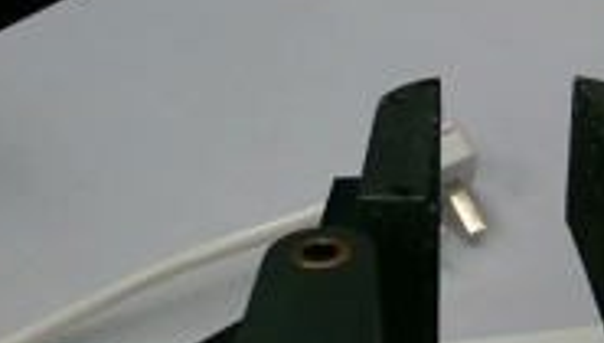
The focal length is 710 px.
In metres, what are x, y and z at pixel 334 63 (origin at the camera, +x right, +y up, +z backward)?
(0.017, 0.054, -0.354)

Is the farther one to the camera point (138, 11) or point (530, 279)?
point (138, 11)

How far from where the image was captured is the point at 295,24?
1.301 ft

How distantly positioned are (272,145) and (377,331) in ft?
0.847

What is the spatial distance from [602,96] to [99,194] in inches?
10.54

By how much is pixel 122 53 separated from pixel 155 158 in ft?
0.371

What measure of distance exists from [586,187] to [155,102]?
0.302m

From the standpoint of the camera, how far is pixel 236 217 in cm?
29.1

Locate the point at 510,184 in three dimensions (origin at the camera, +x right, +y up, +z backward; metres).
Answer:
(0.077, -0.005, -0.257)

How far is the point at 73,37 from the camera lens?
1.514ft

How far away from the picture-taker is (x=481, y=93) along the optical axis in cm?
30.3

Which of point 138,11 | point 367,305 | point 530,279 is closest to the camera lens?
point 367,305

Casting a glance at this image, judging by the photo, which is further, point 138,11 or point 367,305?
point 138,11

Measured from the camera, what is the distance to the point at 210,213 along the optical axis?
297 millimetres

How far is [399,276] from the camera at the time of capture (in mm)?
78

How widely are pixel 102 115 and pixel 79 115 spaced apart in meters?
0.014

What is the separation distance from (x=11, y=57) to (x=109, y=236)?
0.684 feet

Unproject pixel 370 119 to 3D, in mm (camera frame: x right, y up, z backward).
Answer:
(30, 23, -312)

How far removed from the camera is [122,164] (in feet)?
1.122

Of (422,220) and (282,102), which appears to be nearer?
(422,220)

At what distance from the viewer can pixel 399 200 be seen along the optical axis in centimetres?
7.6

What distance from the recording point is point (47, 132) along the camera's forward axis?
1.258ft

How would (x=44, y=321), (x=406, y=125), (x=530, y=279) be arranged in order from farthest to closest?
1. (x=44, y=321)
2. (x=530, y=279)
3. (x=406, y=125)
